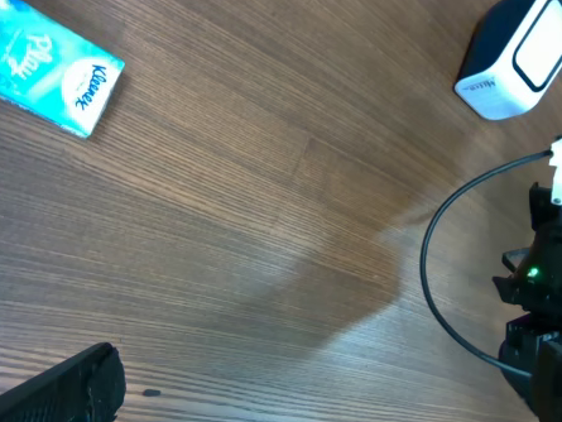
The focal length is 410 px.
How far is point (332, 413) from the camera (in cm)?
42.1
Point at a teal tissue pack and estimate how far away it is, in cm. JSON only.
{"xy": [14, 52], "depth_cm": 22.0}
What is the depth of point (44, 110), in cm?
23.3
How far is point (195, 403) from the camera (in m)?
0.333
